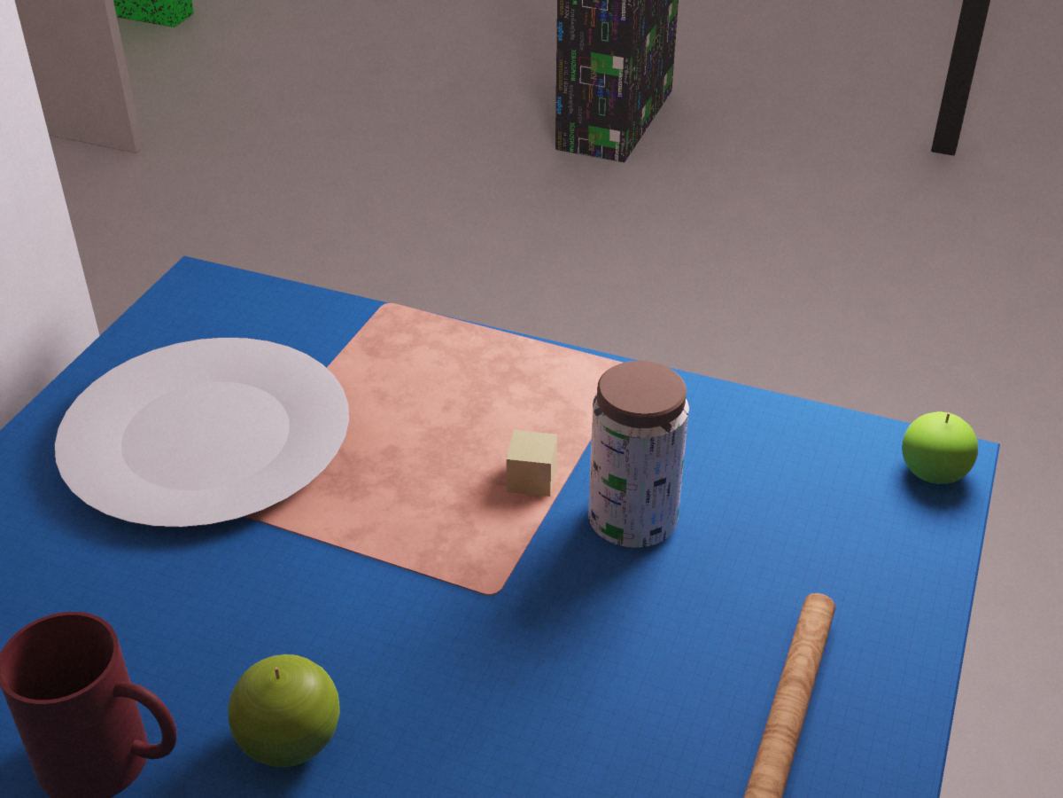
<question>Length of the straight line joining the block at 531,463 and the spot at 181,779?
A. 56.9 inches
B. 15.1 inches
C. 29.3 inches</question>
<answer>B</answer>
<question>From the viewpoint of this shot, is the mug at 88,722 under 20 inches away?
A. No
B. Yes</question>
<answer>A</answer>
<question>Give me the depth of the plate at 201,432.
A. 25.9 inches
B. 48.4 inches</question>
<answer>B</answer>
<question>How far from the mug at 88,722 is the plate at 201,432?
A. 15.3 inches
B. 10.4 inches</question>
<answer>A</answer>
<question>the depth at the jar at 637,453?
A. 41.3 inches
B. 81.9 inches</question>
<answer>A</answer>
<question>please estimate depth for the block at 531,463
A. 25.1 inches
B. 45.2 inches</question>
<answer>B</answer>
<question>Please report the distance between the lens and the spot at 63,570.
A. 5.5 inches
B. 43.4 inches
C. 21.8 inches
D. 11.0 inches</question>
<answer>B</answer>
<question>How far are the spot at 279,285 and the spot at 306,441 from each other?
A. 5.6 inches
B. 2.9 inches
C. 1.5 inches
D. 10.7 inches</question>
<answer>D</answer>
